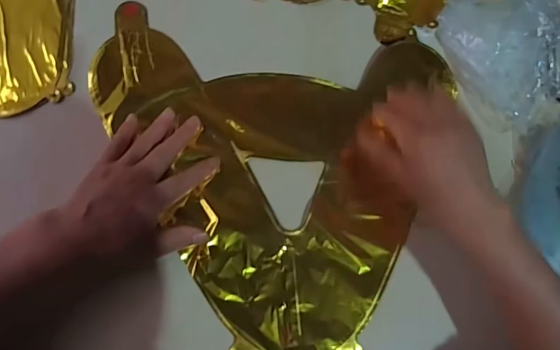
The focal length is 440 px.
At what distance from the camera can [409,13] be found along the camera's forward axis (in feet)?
1.635

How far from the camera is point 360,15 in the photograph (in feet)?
1.586

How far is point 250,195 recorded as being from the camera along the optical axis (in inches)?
16.16

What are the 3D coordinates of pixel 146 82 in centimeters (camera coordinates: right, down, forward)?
(-13.5, -8.8, 41.6)

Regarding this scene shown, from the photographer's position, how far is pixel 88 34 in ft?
1.374

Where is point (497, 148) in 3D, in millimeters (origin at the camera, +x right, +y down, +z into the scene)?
(256, -27, 469)

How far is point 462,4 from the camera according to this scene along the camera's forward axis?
0.478 metres

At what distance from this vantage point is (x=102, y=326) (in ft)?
1.100

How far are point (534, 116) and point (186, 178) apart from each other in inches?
16.72

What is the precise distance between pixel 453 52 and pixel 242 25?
0.832 ft

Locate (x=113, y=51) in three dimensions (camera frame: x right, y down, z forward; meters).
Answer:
(-0.177, -0.123, 0.418)

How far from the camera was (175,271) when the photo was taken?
373 mm

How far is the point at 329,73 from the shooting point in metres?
0.452

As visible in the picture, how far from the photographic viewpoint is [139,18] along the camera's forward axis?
433 millimetres

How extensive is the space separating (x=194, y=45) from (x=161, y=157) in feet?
0.446
